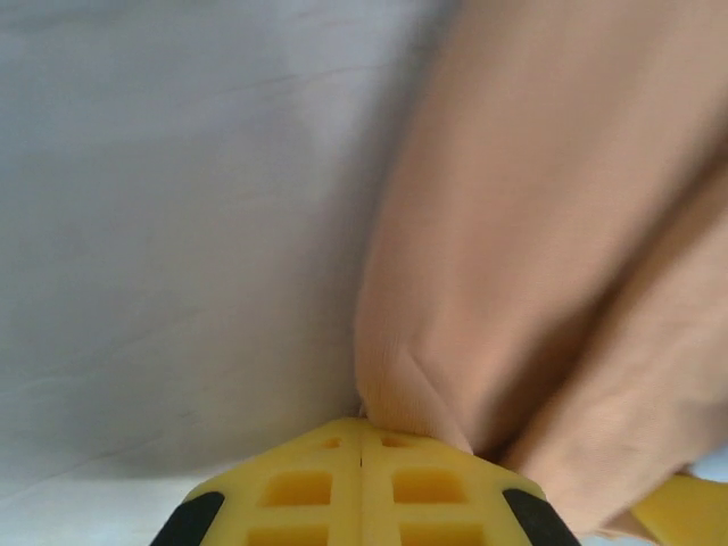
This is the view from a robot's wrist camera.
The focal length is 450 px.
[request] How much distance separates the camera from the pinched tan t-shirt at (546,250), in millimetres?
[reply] 90 millimetres
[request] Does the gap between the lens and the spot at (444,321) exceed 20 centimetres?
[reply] No
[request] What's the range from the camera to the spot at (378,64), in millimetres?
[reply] 63 millimetres
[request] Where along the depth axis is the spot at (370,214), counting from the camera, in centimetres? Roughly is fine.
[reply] 7 centimetres
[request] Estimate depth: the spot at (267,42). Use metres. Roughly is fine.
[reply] 0.06 metres
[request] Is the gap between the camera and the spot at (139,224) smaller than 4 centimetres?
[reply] No
